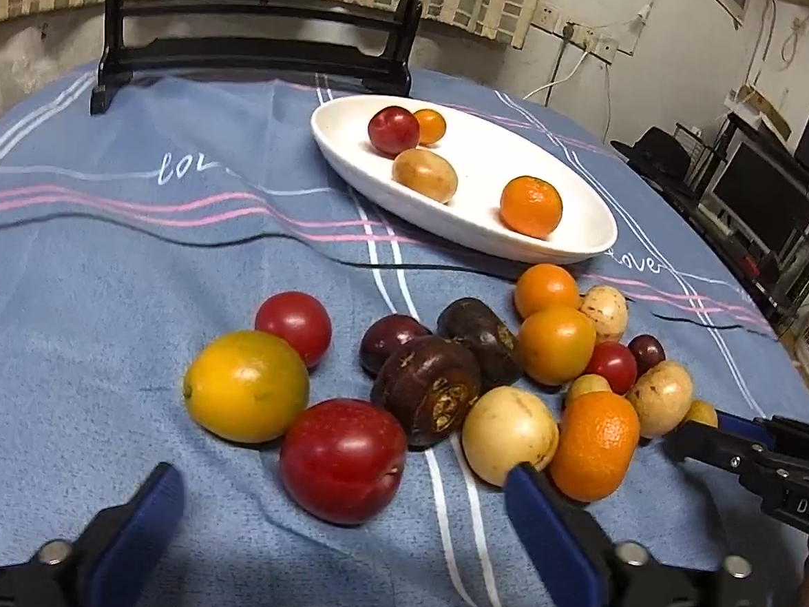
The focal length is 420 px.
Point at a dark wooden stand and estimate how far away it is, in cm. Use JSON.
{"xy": [259, 58], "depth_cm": 39.9}
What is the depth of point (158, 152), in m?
0.266
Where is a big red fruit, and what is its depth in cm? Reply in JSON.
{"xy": [343, 458], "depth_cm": 11.4}
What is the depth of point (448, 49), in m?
0.934
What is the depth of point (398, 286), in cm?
22.4
